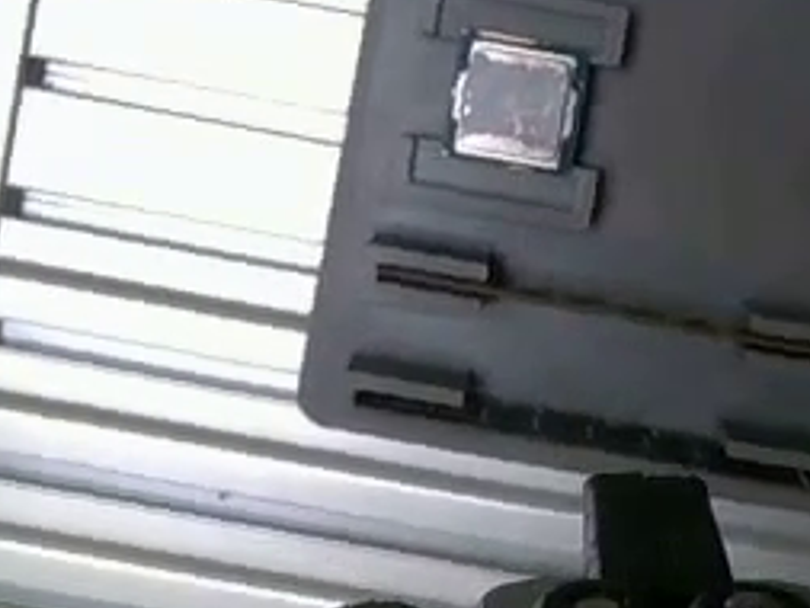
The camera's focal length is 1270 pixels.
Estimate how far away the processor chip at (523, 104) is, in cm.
35.7
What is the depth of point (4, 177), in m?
0.379
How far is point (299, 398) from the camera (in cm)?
37.3
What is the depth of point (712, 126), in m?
0.370
